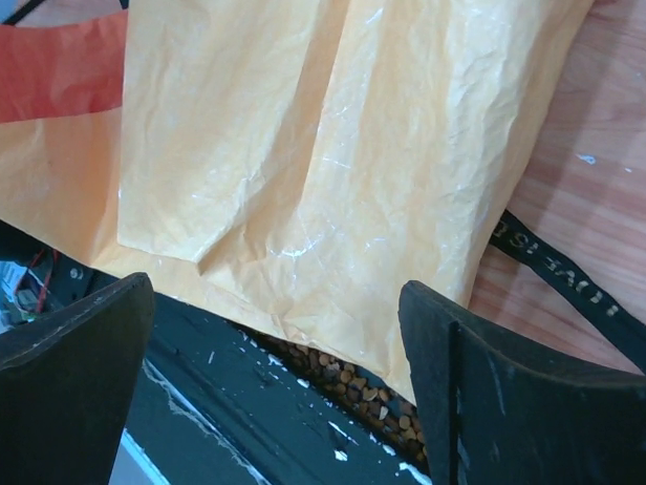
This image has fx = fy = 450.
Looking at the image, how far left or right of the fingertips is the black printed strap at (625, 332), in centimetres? right by 14 centimetres
